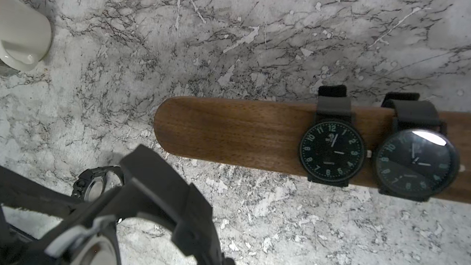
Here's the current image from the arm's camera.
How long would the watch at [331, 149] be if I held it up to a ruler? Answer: 2.2 in
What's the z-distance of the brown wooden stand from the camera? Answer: 7.6 in
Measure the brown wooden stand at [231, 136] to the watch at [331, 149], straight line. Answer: 2.8 in
